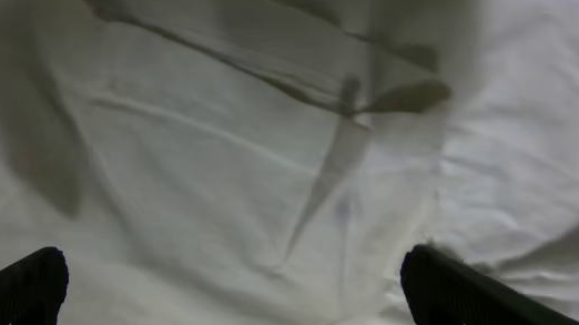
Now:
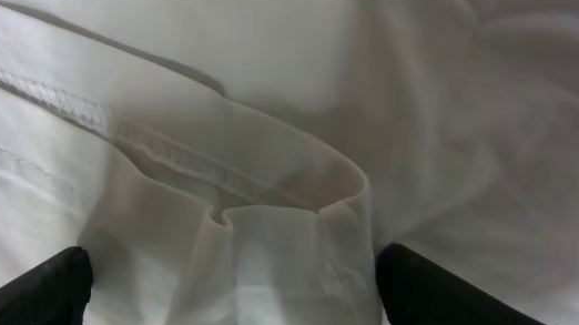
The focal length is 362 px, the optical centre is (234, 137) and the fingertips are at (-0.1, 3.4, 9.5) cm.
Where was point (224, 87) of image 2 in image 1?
[340, 19]
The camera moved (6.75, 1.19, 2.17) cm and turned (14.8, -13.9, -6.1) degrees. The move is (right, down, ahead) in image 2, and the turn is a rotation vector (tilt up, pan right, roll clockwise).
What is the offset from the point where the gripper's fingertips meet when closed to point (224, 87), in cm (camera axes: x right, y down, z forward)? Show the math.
Match in image 1: (340, 19)
Lens distortion: small
Without the rotation = (340, 19) rotated by (-14.8, 13.9, 6.1) degrees = (445, 127)
Shift in x = 445 − 224 = 221 px
Pixels from centre = 445 − 234 = 211 px
Depth = (focal length × move right − pixels from centre × move ahead) ÷ shift = (362 × 6.75 − 211 × 2.17) ÷ 221 = (2443.5 − 457.87) ÷ 221 = 1985.63 ÷ 221 = 9.0 cm
Right of the camera = (x − centre x) × depth ÷ focal length = (224 − 234) × 9.0 ÷ 362 = -0.2 cm
Down from the camera = (y − centre y) × depth ÷ focal length = (87 − 137) × 9.0 ÷ 362 = -1.2 cm
Offset = (right, down, depth) − fingertips = (-0.2, -1.2, 9.0) − (-0.1, 3.4, 9.5) = (-0.1, -4.6, -0.5) cm
If I closed now, would that point be between the fingertips? no
